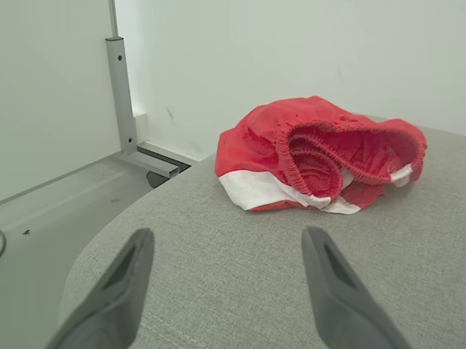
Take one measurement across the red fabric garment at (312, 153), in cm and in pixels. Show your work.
Actual size ~ 18.0 cm
Edges: (217, 151), (424, 157)
Size in the image = sqrt((424 - 217)**2 + (157 - 151)**2) = 207 px
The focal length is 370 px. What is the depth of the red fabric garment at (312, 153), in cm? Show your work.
Distance from the camera = focal length * actual size / size in the image = 370 * 18.0 / 207 = 32.2 cm
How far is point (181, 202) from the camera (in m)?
0.361
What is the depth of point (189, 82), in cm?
94.2
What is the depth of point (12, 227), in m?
0.893
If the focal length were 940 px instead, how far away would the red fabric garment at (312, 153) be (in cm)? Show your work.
Distance from the camera = focal length * actual size / size in the image = 940 * 18.0 / 207 = 81.7 cm
